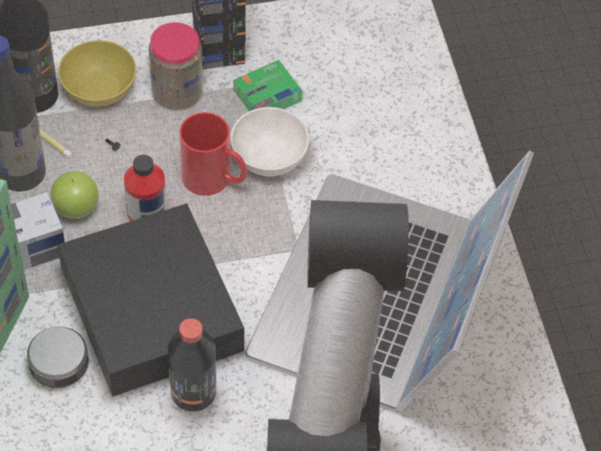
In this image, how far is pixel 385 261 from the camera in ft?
5.763

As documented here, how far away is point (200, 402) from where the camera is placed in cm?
225.6

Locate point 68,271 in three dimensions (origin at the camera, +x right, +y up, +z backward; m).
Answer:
(-0.332, -0.066, -2.317)

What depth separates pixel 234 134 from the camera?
2498mm

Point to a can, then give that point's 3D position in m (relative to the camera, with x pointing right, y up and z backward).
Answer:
(58, 357), at (-0.340, -0.185, -2.276)

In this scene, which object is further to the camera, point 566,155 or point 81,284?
point 566,155

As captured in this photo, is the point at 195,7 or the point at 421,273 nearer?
the point at 421,273

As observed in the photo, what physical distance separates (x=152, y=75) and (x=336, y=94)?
0.981ft

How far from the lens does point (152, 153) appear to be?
2522 mm

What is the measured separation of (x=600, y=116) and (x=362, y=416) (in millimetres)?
1467

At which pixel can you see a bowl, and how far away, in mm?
(270, 140), 2538 mm

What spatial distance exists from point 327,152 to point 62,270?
0.457 meters

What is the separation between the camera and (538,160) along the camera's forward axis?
3.308 meters

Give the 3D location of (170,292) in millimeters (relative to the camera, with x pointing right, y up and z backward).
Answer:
(-185, -96, -2303)

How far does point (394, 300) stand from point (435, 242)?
12.2 cm

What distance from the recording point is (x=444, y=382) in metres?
2.315

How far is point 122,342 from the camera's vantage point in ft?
7.398

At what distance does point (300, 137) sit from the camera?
98.99 inches

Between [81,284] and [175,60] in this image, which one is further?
[175,60]
